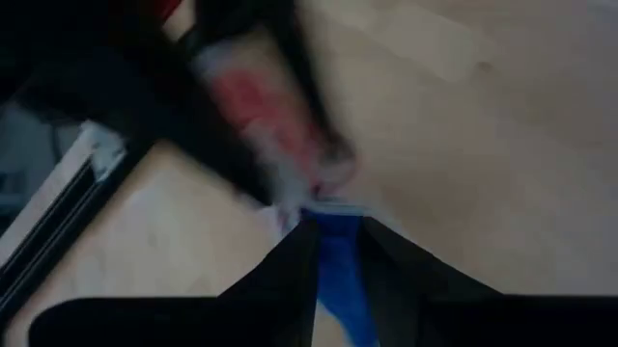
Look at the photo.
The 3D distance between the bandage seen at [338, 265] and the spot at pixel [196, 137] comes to 6.2 centimetres.
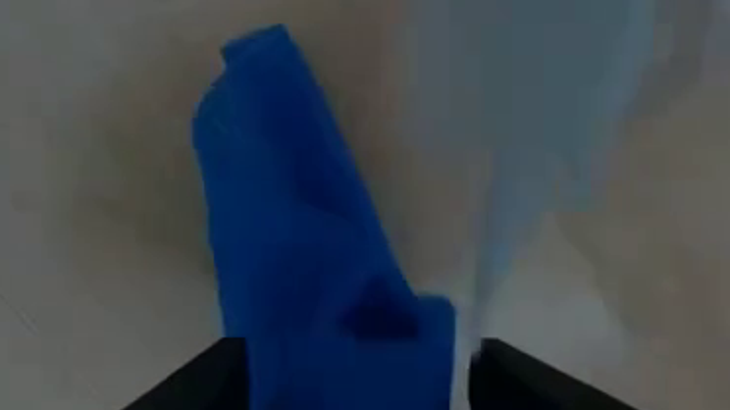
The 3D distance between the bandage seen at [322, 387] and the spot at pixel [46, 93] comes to 7.4 centimetres.
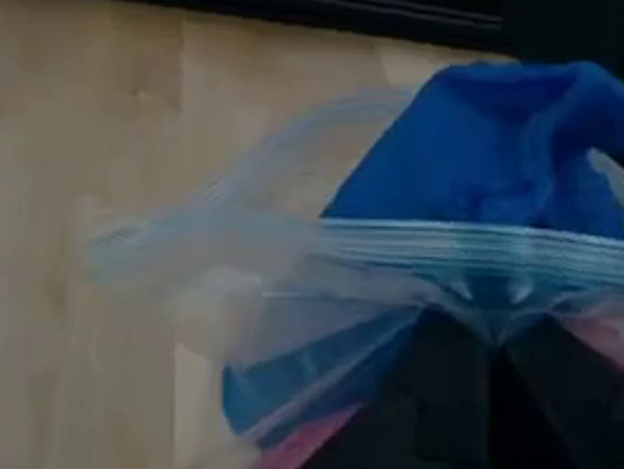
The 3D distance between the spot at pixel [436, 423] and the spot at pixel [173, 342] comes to 26.9 centimetres.
